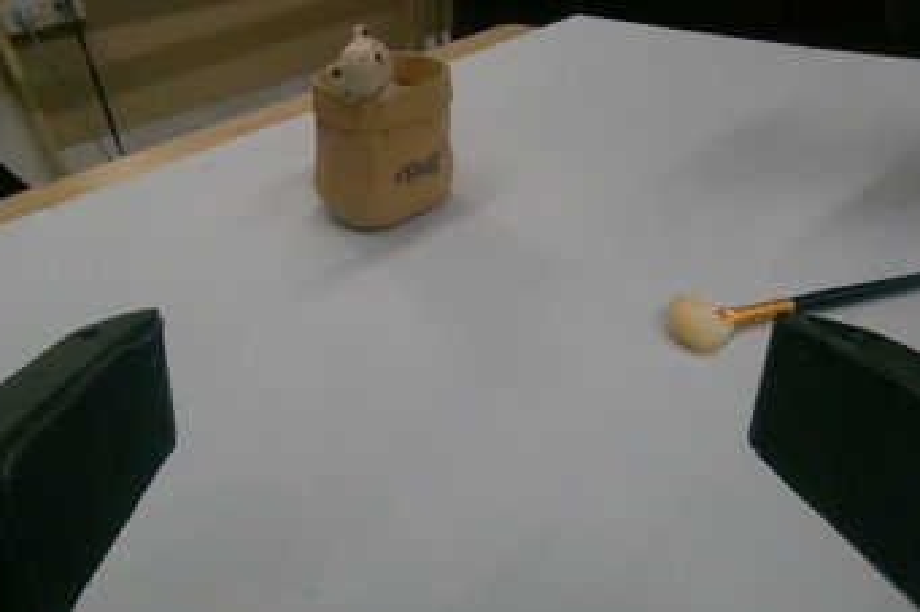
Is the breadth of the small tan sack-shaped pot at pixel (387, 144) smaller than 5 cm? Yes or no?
No.
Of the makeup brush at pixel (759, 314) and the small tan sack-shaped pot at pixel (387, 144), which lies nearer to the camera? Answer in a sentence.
Between the small tan sack-shaped pot at pixel (387, 144) and the makeup brush at pixel (759, 314), the nearer to the camera turns out to be the makeup brush.
